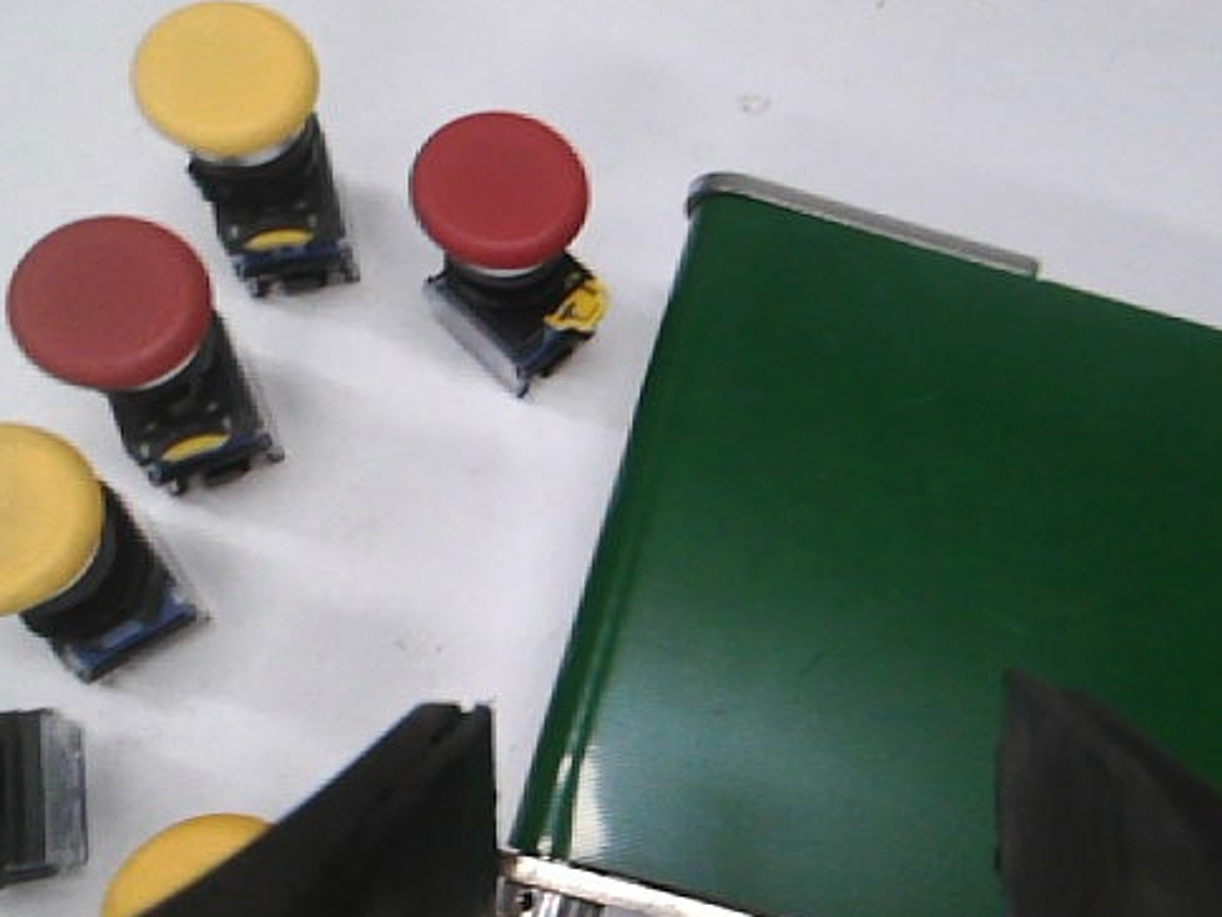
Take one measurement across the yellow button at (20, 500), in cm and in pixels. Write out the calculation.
Actual span ≈ 3.6 cm
Opposite edges: (20, 427), (20, 610)
Apparent span = 610 - 427 = 183 px
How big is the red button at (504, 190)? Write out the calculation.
Actual span ≈ 3.7 cm
Opposite edges: (411, 190), (588, 190)
Apparent span = 588 - 411 = 177 px
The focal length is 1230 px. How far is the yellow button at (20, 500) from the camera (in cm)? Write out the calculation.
Depth = focal length × actual span / apparent span = 1230 × 3.6 / 183 = 24.2 cm
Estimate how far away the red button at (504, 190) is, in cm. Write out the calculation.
Depth = focal length × actual span / apparent span = 1230 × 3.7 / 177 = 25.7 cm
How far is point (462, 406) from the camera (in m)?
0.328
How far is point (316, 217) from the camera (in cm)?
29.9
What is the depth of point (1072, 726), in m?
0.108
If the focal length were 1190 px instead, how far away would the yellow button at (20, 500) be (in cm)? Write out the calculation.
Depth = focal length × actual span / apparent span = 1190 × 3.6 / 183 = 23.4 cm
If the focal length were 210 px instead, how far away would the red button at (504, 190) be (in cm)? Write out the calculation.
Depth = focal length × actual span / apparent span = 210 × 3.7 / 177 = 4.4 cm
